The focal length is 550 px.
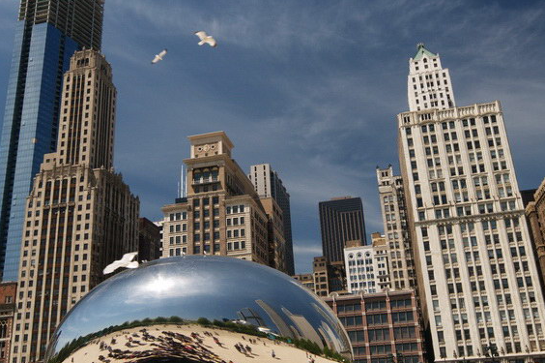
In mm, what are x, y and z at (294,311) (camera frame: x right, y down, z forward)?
(790, 4767, 20054)

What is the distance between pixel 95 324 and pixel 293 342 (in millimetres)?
7151

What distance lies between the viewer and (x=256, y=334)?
62.5 ft

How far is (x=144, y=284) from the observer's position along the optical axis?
20.5 metres

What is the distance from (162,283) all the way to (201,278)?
4.77 feet

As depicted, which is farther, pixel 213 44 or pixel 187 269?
pixel 213 44

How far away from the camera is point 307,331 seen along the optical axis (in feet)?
65.1

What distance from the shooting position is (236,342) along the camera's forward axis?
1900cm

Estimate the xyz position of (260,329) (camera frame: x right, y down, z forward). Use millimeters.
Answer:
(-427, 5193, 19116)

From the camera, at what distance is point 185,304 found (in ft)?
63.5

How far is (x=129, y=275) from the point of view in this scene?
21.6m

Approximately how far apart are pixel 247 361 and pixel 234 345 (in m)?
0.81

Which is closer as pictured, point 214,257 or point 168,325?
point 168,325

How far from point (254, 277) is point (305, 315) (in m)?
2.39

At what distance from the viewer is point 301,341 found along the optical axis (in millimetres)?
19496

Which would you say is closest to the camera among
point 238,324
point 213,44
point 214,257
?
point 238,324

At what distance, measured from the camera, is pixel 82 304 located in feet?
68.9

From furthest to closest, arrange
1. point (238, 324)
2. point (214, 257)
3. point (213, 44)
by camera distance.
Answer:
point (213, 44)
point (214, 257)
point (238, 324)

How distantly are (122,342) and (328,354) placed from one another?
7.45 meters

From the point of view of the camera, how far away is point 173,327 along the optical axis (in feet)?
62.6

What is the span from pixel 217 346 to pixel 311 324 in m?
3.56

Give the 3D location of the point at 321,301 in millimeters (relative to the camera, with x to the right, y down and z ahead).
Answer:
(2001, 4958, 22560)

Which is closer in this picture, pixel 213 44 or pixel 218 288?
pixel 218 288
